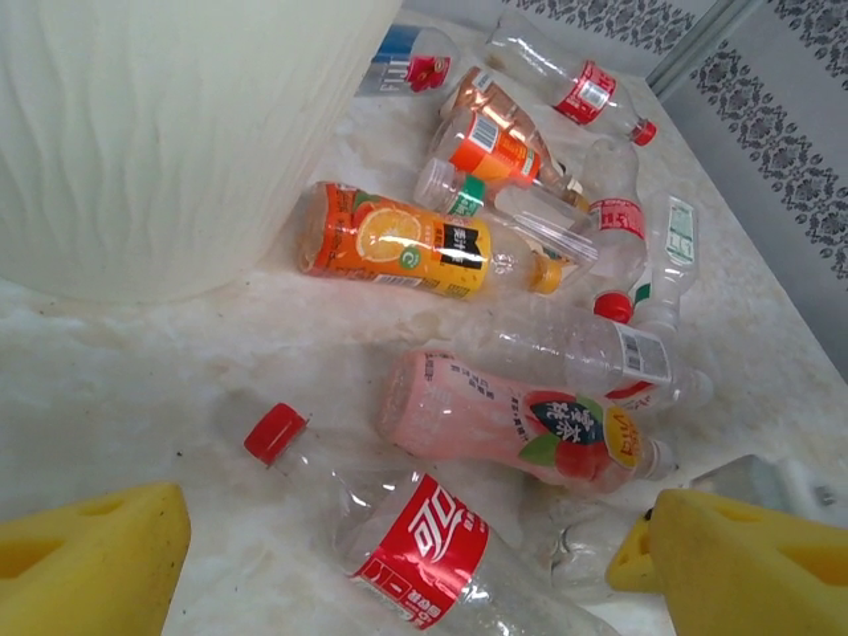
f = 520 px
Lining my fingers up with the orange juice bottle at column 399, row 247 takes a sideways move of 1.3 cm to the left.
The off-center distance of the pink peach bottle at column 510, row 424 from the gripper centerline is 5.4 cm to the right.
The pink peach bottle at column 510, row 424 appears at a camera distance of 30.8 cm.
Expressed in the hand's own frame, the displacement to the cream bucket at column 174, row 133 is 9.1 cm to the left, 5.1 cm up and 13.4 cm forward.
The camera is separated from the orange juice bottle at column 399, row 247 by 34.7 cm.
